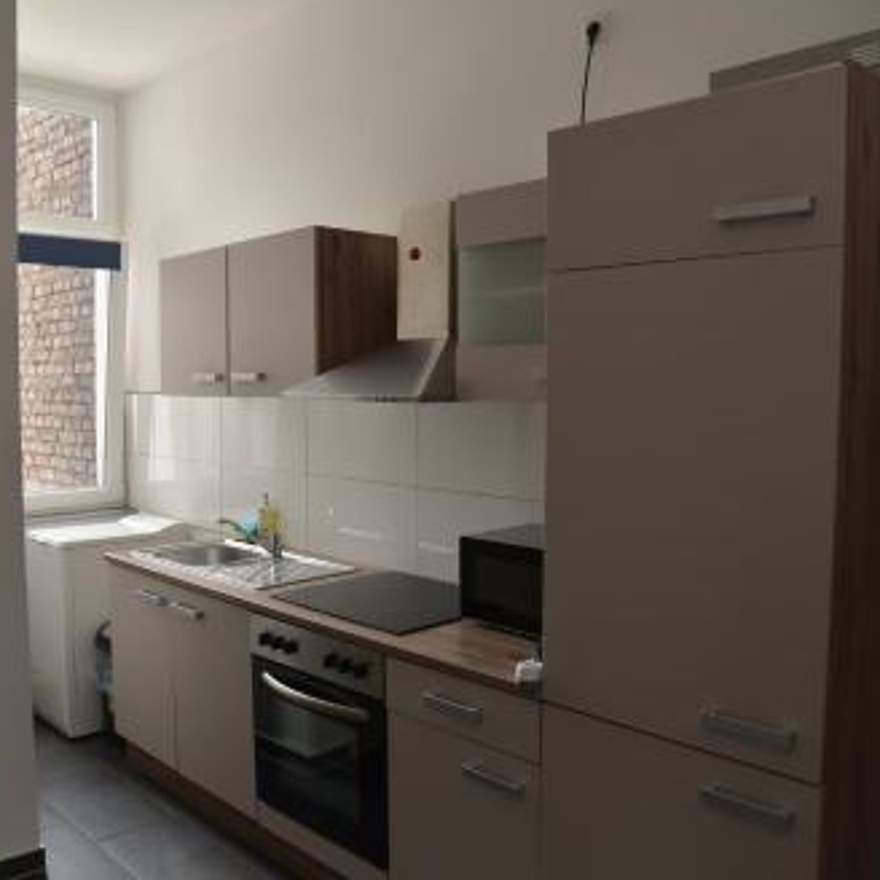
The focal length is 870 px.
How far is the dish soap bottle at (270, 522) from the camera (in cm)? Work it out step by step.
Edge pixels: (267, 493), (273, 560)
Physical size ≈ 26.5 cm
Size in the image = √((273 - 267)² + (560 - 493)²) = 67 px
Distance from the camera = focal length · physical size / size in the image = 870 · 26.5 / 67 = 344.1 cm
